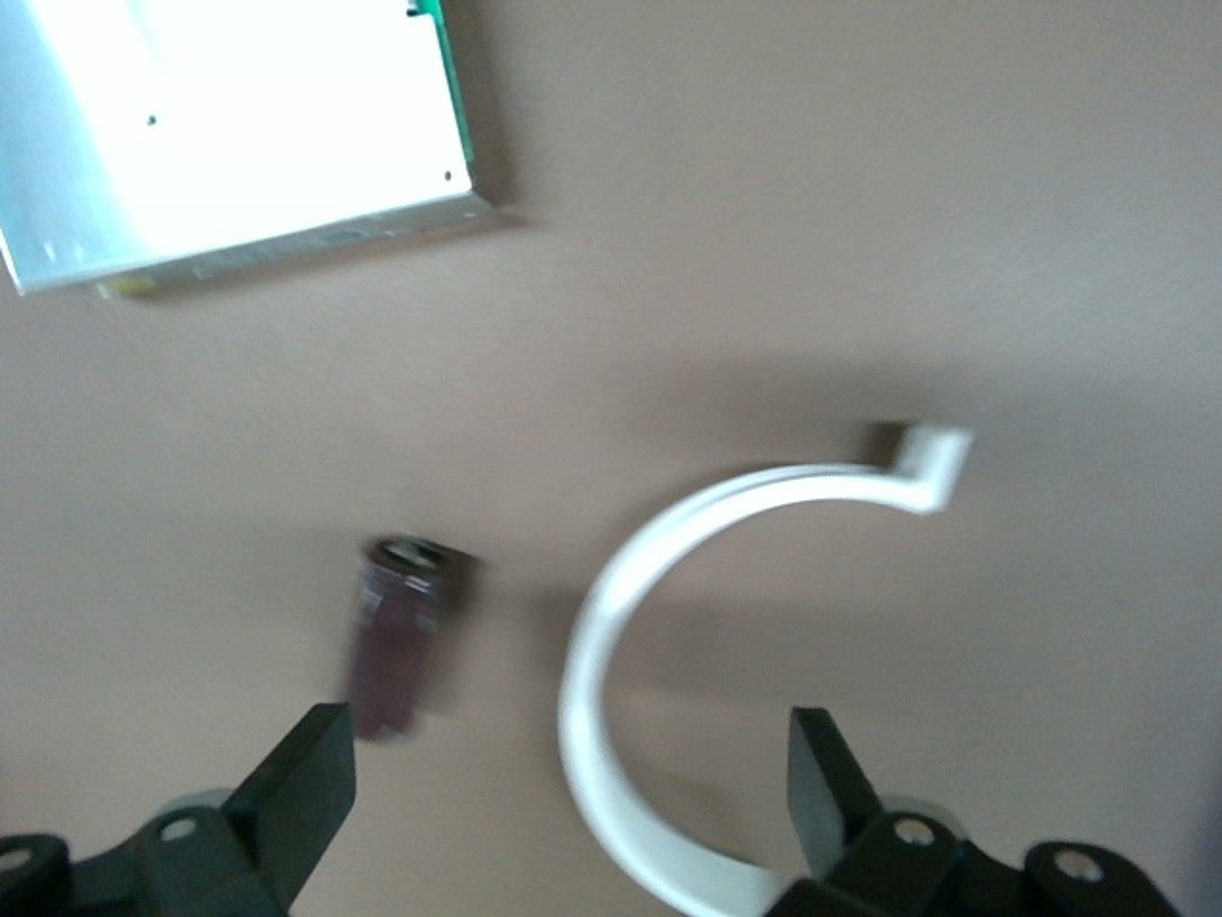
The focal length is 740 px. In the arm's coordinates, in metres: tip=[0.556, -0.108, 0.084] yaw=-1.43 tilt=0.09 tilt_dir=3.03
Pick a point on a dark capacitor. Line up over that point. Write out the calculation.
Dark capacitor: pixel (400, 635)
Where the gripper would land: (588, 627)
Error right in the picture ≈ -0.061 m
Error up in the picture ≈ -0.003 m
Picture right, in the arm's axes = (cos(yaw), sin(yaw)) = (cos(-1.43), sin(-1.43)) = (0.140, -0.990)
Picture up, in the arm's axes = (-sin(yaw), cos(yaw)) = (0.990, 0.140)
Move = error right · picture right + error up · picture up = -0.061 · (0.140, -0.990) + (-0.003) · (0.990, 0.140) = (-0.012, 0.060) m
Target = tip + move = (0.556, -0.108) + (-0.012, 0.060) = (0.544, -0.048) m
Distance to move = √((-0.012)² + 0.060²) = 0.061 m
Lined up to begin with (within 0.02 m)? 0.061 ≥ 0.02, so no
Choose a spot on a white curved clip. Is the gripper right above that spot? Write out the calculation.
White curved clip: pixel (585, 688)
Where the gripper would land: (588, 627)
Error right in the picture ≈ -0.002 m
Error up in the picture ≈ -0.022 m
Picture right, in the arm's axes = (cos(yaw), sin(yaw)) = (cos(-1.43), sin(-1.43)) = (0.140, -0.990)
Picture up, in the arm's axes = (-sin(yaw), cos(yaw)) = (0.990, 0.140)
Move = error right · picture right + error up · picture up = -0.002 · (0.140, -0.990) + (-0.022) · (0.990, 0.140) = (-0.022, -0.001) m
Target = tip + move = (0.556, -0.108) + (-0.022, -0.001) = (0.534, -0.109) m
Distance to move = √((-0.022)² + (-0.001)²) = 0.022 m
Lined up (within 0.02 m)? 0.022 ≥ 0.02, so no
